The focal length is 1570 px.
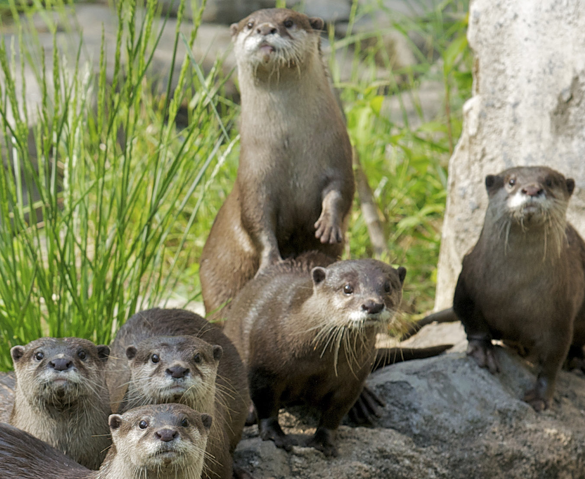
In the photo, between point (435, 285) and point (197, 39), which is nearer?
point (435, 285)

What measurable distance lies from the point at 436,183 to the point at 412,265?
732 millimetres

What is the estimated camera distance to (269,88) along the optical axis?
6305 millimetres

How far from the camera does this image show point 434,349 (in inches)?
271

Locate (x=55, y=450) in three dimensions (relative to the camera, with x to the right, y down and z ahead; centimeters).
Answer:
(-64, 57, 423)

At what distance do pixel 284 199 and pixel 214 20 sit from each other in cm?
1246

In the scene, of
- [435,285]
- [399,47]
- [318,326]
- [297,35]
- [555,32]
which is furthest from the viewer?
[399,47]

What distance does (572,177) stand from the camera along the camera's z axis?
7.20 metres

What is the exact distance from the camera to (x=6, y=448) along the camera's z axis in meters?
4.07

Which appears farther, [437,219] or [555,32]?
[437,219]

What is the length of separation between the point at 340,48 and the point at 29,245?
518 inches

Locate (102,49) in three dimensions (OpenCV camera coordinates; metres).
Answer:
(-0.67, -0.67, 5.54)

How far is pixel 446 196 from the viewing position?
946cm

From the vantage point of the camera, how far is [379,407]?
19.7 feet

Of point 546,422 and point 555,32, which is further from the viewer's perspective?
point 555,32

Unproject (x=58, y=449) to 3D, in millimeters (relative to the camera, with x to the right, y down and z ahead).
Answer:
(-648, 583, 4348)

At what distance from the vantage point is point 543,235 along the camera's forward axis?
600 centimetres

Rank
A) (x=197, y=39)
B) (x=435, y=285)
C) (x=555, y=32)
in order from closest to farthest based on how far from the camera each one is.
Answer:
(x=555, y=32)
(x=435, y=285)
(x=197, y=39)

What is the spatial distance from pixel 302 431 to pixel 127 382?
1213mm

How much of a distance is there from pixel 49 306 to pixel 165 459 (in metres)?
2.17

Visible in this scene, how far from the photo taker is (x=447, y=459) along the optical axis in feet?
18.6

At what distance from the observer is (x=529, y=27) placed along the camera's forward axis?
7.53 metres

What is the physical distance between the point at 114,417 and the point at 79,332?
6.40ft
